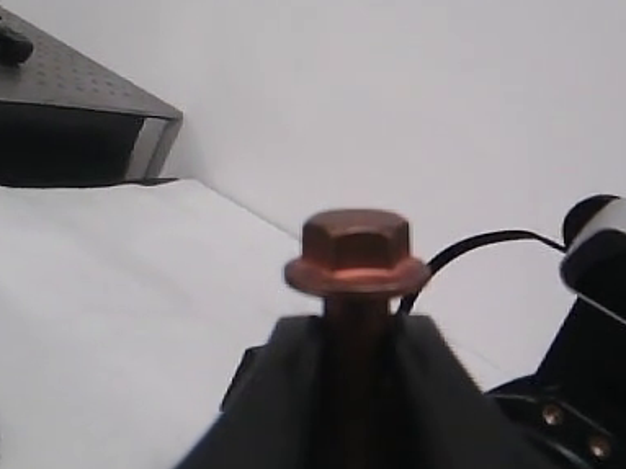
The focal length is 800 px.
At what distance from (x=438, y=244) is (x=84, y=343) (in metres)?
0.404

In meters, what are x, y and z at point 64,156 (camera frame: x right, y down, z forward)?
(-0.225, -0.072, 0.740)

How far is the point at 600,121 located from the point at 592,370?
56.1 cm

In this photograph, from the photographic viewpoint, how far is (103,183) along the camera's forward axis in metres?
0.766

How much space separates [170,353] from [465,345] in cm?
36.0

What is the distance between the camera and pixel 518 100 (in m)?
0.741

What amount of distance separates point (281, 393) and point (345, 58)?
73.8cm

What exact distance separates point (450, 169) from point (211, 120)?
0.270 m

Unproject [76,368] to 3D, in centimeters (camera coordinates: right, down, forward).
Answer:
(-12.6, 7.0, 44.6)

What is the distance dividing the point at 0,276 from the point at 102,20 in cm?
50.6

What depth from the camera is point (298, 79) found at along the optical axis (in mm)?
828

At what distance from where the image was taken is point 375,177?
2.638 ft

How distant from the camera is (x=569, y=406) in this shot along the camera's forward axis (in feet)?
0.650

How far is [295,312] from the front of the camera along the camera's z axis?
657mm

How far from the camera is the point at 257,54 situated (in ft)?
2.769

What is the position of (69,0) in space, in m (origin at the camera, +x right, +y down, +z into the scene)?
(-0.284, -0.273, 0.936)

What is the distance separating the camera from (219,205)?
0.823m

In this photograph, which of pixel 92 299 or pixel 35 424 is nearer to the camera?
pixel 35 424

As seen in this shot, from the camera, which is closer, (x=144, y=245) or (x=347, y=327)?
(x=347, y=327)

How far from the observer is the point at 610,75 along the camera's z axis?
0.707 meters

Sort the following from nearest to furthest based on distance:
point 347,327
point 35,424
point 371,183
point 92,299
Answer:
point 347,327, point 35,424, point 92,299, point 371,183

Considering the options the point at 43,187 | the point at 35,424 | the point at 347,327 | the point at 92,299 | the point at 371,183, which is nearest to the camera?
the point at 347,327
